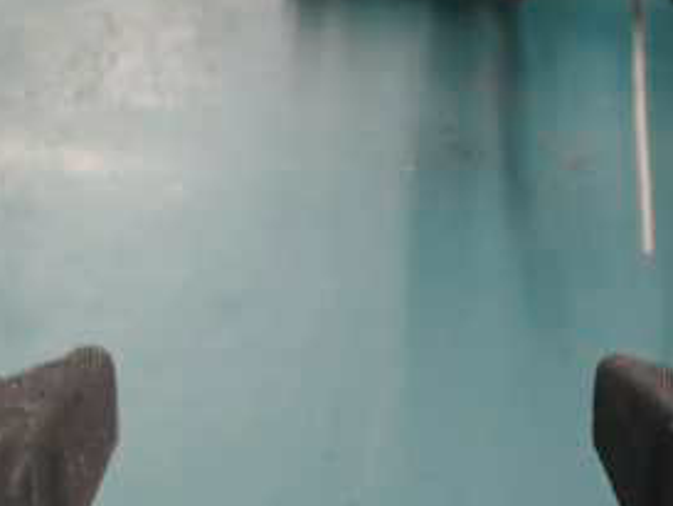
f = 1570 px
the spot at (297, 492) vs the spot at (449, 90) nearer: The spot at (297, 492).
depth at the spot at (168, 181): 39.3 cm.
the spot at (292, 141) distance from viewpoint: 40.5 cm.
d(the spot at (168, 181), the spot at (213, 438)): 8.1 cm.
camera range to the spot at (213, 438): 33.8 cm.
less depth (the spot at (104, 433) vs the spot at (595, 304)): The spot at (104, 433).
